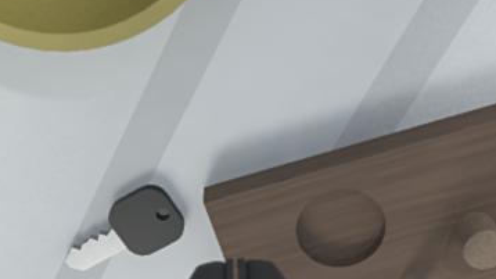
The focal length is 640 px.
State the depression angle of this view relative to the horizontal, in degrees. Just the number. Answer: 68
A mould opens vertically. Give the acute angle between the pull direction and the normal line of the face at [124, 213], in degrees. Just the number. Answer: 0
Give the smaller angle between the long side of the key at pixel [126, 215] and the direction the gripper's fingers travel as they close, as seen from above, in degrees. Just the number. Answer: 28
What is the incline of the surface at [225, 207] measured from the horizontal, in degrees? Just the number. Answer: 0
